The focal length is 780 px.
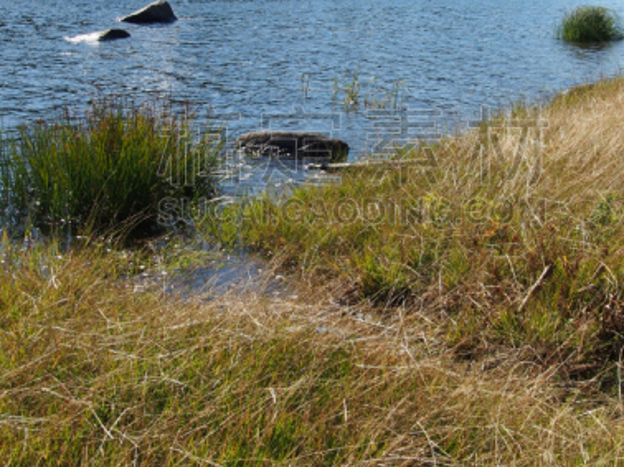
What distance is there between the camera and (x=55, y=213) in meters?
7.04

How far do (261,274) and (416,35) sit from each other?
2362cm

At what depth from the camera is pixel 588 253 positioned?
4823 millimetres

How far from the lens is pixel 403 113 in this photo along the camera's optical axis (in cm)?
1401

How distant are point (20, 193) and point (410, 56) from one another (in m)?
16.6

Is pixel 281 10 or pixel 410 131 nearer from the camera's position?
pixel 410 131

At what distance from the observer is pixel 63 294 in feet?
15.3

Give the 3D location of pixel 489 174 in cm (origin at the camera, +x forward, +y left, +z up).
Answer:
(686, -159, 54)

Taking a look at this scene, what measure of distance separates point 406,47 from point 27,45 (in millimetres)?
11401

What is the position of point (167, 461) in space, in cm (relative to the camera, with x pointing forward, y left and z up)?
(308, 55, -86)

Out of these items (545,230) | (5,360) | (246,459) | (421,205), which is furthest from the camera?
(421,205)

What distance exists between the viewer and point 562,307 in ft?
15.0

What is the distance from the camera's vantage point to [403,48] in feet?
79.1

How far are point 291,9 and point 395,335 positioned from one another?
34796 mm

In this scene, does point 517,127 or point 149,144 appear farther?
point 517,127

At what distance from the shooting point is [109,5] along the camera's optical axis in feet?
115

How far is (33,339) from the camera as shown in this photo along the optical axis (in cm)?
398

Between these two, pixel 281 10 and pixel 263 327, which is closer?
pixel 263 327

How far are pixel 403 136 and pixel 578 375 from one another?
24.5 ft

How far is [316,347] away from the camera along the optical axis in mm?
3994

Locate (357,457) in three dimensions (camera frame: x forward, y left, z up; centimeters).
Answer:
(322, -19, -90)

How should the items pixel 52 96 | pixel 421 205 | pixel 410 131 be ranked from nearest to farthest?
1. pixel 421 205
2. pixel 410 131
3. pixel 52 96

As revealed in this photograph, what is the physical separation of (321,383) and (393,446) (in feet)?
2.06
